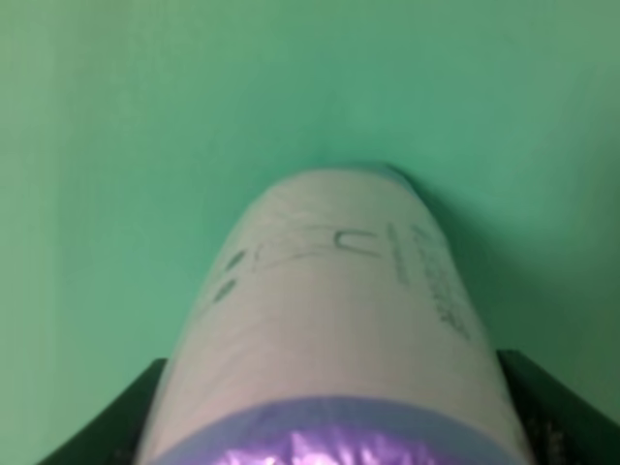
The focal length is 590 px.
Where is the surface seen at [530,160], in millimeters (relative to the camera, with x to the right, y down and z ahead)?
(65, -22, 178)

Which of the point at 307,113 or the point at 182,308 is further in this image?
the point at 182,308

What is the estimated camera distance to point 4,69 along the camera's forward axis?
0.543 ft

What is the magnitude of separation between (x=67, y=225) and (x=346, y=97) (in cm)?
9.4

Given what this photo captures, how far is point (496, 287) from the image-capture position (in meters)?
0.197

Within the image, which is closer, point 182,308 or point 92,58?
point 92,58

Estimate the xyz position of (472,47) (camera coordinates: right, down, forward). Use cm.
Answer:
(4.4, -5.1, 16.4)

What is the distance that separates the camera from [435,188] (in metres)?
0.181

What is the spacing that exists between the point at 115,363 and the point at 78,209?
0.190ft

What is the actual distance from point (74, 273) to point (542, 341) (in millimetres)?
160

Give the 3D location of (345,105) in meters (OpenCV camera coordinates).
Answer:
(0.010, -0.037, 0.170)

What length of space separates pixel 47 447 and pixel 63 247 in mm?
84

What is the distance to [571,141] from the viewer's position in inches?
6.95

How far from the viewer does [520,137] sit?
0.575 ft

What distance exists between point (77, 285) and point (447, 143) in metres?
0.126

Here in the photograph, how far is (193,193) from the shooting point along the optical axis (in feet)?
0.592

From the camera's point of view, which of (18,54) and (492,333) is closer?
(18,54)

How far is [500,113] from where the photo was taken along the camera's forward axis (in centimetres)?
17.2

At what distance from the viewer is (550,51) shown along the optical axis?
0.166 meters

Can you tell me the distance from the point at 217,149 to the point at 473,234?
0.277 ft

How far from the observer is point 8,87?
0.550 ft
